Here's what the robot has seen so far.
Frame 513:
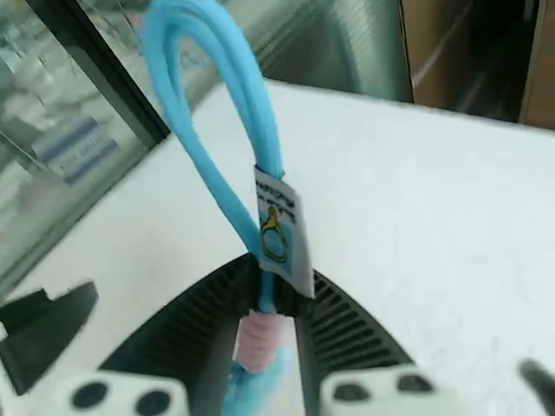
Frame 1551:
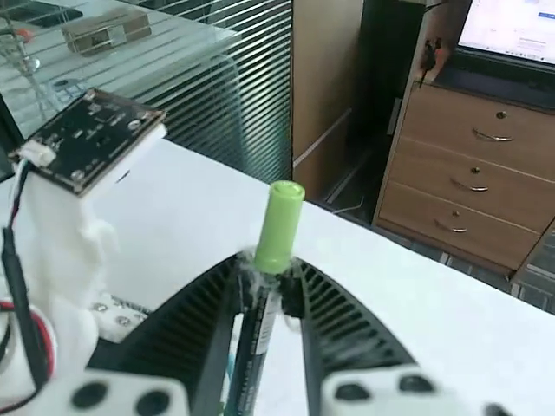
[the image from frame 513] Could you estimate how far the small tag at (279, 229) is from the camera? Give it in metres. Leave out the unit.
0.11
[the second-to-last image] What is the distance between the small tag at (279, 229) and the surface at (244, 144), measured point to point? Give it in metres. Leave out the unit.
0.50
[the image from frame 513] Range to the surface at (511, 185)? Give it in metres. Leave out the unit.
0.41
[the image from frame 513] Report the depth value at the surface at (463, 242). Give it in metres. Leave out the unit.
0.39
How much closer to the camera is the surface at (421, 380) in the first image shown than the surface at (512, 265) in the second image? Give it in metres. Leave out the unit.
1.27
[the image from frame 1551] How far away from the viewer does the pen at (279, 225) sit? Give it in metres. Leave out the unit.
0.12
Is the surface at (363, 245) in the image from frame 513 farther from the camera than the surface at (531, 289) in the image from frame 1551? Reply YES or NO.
NO
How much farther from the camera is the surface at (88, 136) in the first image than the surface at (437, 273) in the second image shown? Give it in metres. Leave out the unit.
0.18
